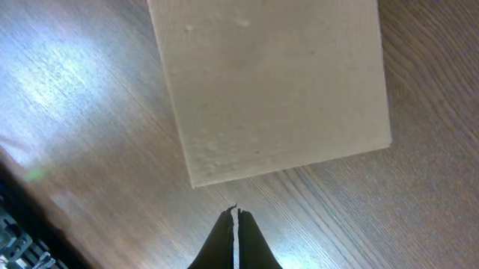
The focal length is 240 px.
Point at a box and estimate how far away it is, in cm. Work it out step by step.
Location: (277, 82)
Edges: (169, 94), (382, 52)
Span in pixels = sqrt((382 - 169)^2 + (94 - 52)^2) = 217 px
Physical span ≈ 13.2 cm
Distance = focal length * physical span / span in pixels = 240 * 13.2 / 217 = 14.6 cm
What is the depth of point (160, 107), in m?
0.30
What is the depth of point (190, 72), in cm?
14.6
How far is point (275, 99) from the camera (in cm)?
14.8
